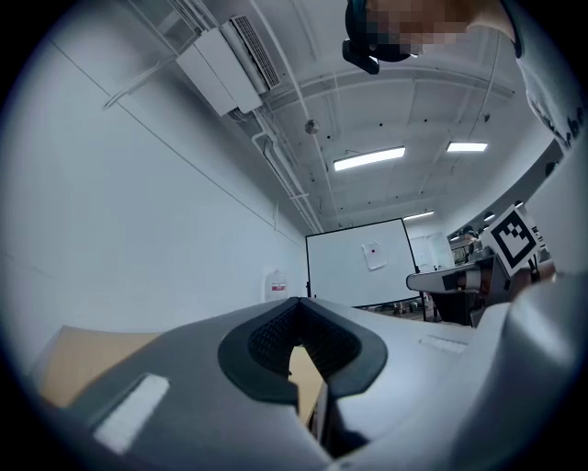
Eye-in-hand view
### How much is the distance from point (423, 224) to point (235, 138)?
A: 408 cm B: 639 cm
B: 639 cm

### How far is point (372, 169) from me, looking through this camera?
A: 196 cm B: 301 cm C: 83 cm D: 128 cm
B: 301 cm

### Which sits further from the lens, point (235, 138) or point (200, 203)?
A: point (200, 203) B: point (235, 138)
B: point (235, 138)

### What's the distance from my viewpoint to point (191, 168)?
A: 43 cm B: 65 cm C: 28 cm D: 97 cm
D: 97 cm

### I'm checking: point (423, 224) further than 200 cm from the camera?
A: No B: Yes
B: Yes

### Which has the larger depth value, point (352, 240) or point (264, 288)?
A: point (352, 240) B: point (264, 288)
B: point (264, 288)

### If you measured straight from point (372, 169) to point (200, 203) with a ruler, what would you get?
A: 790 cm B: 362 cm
B: 362 cm

